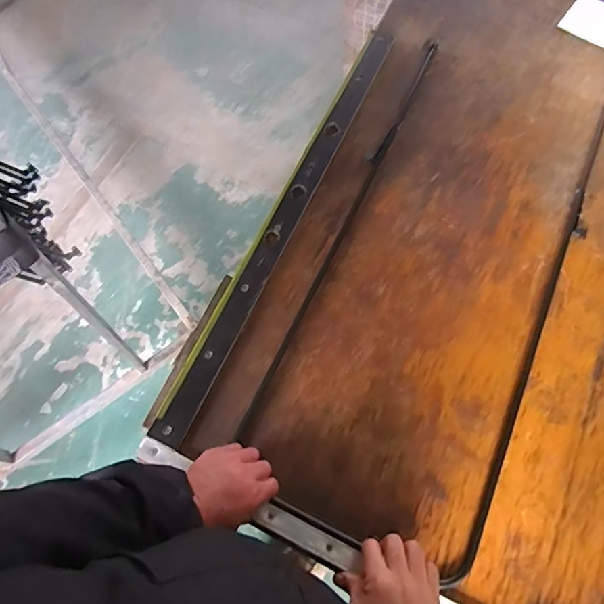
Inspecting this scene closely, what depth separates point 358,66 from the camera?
35.92 inches

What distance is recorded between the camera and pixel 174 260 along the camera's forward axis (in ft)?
5.25

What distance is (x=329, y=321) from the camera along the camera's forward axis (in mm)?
743

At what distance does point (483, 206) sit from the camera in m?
0.82

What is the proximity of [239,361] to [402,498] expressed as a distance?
28.9cm

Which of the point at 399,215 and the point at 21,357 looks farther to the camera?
the point at 21,357

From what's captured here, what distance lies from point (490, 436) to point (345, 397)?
0.20 m

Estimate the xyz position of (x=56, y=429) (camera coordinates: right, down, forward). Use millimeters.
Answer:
(-664, 344, 1280)

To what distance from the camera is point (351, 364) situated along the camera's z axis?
722mm

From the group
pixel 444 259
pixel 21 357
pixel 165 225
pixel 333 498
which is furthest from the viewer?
pixel 165 225

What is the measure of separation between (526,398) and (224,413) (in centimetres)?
43.3

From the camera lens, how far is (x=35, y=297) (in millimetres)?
1524

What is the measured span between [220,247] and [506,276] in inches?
41.19

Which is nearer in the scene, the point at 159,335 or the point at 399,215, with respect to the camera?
the point at 399,215

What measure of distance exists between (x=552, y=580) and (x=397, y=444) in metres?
0.24

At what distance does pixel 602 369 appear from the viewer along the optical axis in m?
0.72

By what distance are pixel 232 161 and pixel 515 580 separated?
1503 mm

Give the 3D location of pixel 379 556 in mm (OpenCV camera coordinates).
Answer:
(87, 288, 564)

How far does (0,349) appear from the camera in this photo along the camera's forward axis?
1.48 m

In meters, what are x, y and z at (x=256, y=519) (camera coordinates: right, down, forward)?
(-0.061, 0.285, 0.642)

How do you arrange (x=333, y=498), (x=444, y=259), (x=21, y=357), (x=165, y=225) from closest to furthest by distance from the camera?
(x=333, y=498) < (x=444, y=259) < (x=21, y=357) < (x=165, y=225)

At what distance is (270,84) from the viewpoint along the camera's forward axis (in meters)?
1.89

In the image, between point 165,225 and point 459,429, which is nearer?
point 459,429
